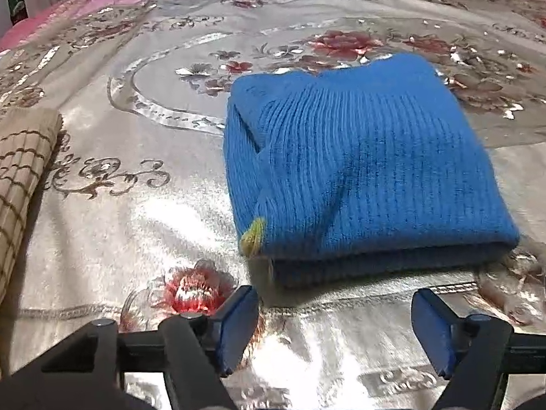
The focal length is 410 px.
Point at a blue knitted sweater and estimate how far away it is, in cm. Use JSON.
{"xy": [356, 172], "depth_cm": 23.8}
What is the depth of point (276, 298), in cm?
22.9
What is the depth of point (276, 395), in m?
0.185
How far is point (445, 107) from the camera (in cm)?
29.7
